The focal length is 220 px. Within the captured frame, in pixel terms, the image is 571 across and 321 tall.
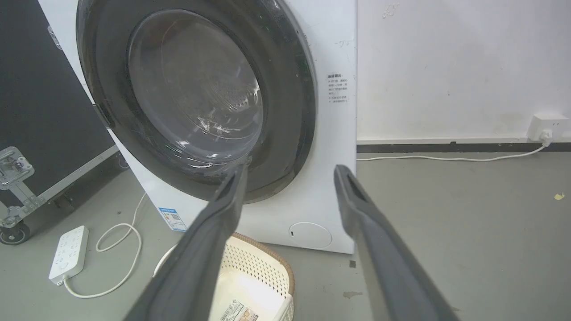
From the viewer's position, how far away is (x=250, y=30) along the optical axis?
31.2 cm

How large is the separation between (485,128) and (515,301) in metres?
0.630

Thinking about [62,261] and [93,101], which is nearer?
[93,101]

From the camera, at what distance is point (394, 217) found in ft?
2.263

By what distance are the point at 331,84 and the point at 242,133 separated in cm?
22.5

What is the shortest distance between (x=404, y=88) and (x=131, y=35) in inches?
33.57

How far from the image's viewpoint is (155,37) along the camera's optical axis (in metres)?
0.398

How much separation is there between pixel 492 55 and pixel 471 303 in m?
0.757

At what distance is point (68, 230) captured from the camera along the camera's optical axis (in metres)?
0.911

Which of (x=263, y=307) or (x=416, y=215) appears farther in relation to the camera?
(x=416, y=215)

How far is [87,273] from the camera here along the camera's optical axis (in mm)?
703

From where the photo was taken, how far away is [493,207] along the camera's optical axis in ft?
2.123

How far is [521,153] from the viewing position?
80.1 centimetres

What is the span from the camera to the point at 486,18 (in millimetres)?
638

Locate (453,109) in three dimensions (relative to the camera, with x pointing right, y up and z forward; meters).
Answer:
(0.646, 0.186, 0.806)

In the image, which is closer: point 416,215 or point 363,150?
point 416,215

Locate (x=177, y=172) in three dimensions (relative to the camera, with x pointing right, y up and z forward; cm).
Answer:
(-25.2, -3.4, 52.1)
